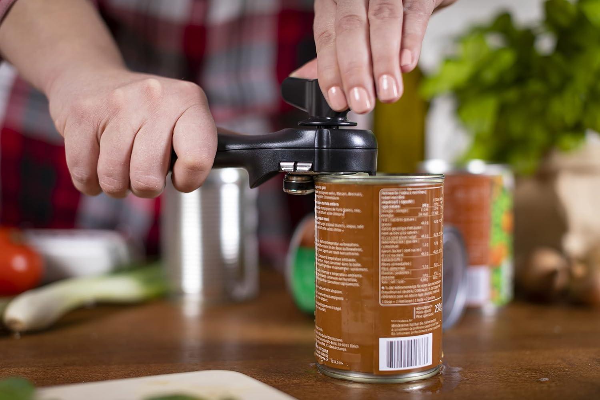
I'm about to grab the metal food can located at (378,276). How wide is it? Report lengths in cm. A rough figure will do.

About 7 cm across.

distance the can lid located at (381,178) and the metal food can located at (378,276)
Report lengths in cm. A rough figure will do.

That's roughly 6 cm.

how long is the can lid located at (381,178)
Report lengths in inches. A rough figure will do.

Probably 3 in.

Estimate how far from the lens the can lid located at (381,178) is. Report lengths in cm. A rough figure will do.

Estimated at 53 cm.

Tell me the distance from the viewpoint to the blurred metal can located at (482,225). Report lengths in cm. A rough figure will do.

Looks like 73 cm.

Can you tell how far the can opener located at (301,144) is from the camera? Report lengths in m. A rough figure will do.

I'd say 0.55 m.

